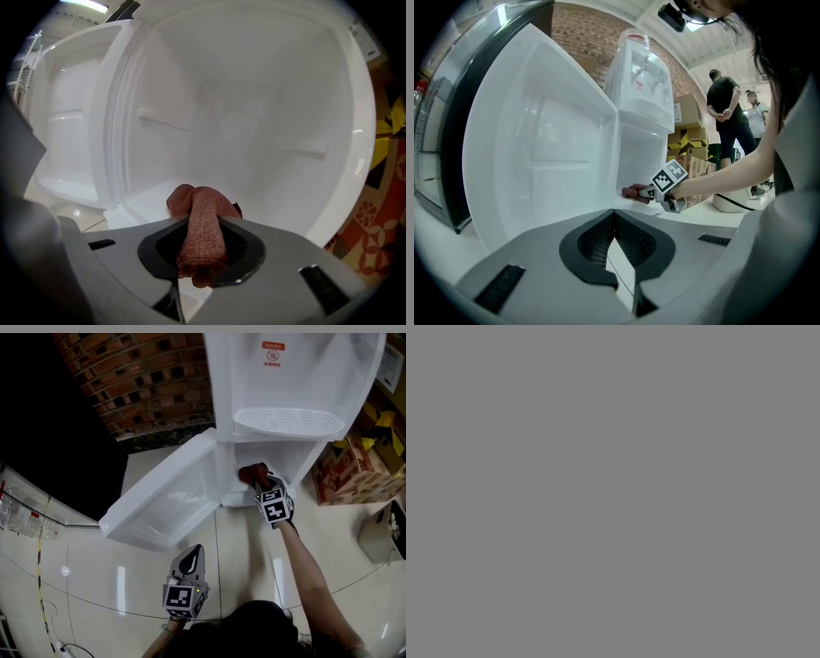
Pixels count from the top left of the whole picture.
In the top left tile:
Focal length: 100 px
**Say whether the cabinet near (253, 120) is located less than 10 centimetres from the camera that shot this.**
No.

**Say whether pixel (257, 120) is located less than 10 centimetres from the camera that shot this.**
No.

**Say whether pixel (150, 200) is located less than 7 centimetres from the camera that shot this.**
No.

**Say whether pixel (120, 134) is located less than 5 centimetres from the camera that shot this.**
No.

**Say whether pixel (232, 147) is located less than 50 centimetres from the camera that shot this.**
Yes.

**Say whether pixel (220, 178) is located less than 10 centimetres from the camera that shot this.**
No.

